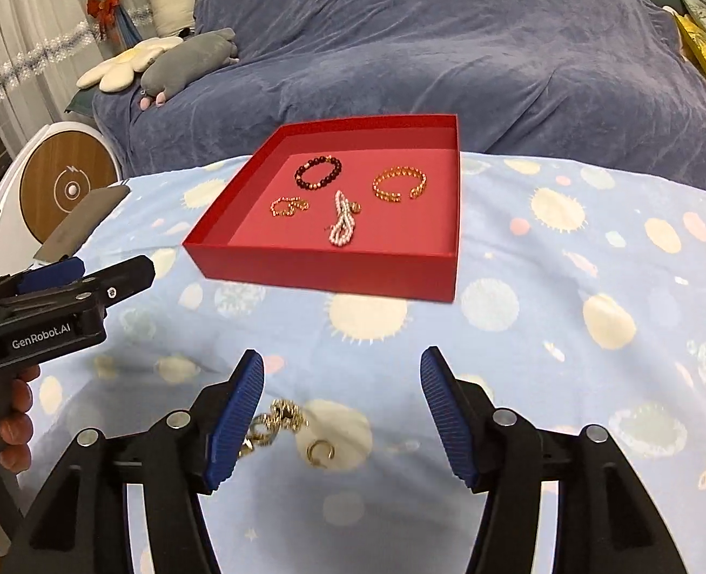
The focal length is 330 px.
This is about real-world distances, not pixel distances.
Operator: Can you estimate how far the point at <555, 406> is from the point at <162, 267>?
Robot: 395 millimetres
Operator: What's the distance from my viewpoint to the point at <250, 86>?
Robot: 807 millimetres
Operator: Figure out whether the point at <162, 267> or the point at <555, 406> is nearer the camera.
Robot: the point at <555, 406>
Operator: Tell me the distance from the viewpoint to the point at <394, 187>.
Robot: 350 millimetres
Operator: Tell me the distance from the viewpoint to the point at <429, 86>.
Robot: 667 millimetres
